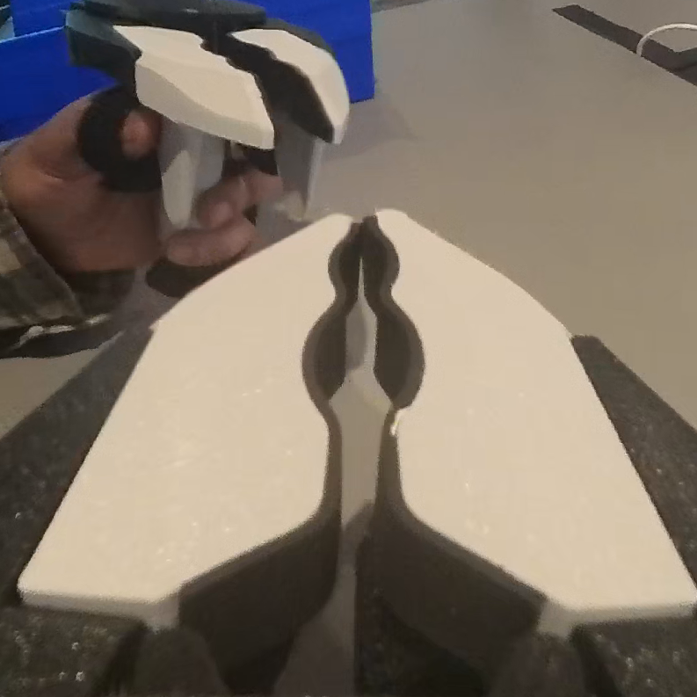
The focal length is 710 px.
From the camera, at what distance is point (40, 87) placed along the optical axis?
1.502ft

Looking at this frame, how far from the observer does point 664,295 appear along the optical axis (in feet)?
1.029

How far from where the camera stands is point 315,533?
7.2 cm

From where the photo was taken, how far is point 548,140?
0.440m

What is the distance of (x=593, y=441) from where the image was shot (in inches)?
3.18

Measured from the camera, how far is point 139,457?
78 mm

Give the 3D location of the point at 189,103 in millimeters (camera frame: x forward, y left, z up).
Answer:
(199, 46, 72)

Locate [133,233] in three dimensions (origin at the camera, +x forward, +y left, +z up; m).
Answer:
(0.305, 0.093, 0.052)

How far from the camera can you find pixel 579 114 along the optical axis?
45.8cm

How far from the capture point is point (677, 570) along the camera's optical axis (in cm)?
6.8

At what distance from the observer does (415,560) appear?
0.072m
